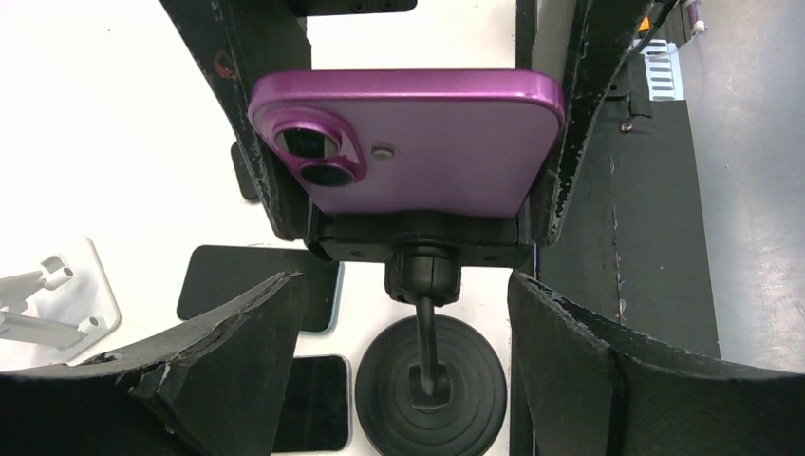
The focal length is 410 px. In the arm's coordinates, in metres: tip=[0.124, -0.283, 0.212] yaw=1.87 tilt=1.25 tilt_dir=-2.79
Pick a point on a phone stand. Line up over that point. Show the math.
Phone stand: pixel (423, 328)
Going straight down, the gripper lands at: (403, 283)
Error right in the picture ≈ 0.006 m
Error up in the picture ≈ -0.014 m
Picture right, in the arm's axes = (cos(yaw), sin(yaw)) = (cos(1.87), sin(1.87)) = (-0.295, 0.956)
Picture up, in the arm's axes = (-sin(yaw), cos(yaw)) = (-0.956, -0.295)
Move = error right × picture right + error up × picture up = 0.006 × (-0.295, 0.956) + (-0.014) × (-0.956, -0.295) = (0.012, 0.010) m
New position = tip + move = (0.124, -0.283) + (0.012, 0.010) = (0.136, -0.273) m
Distance to move = √(0.012² + 0.010²) = 0.016 m
Lined up before the move (within 0.02 m)? 0.016 < 0.02, so yes
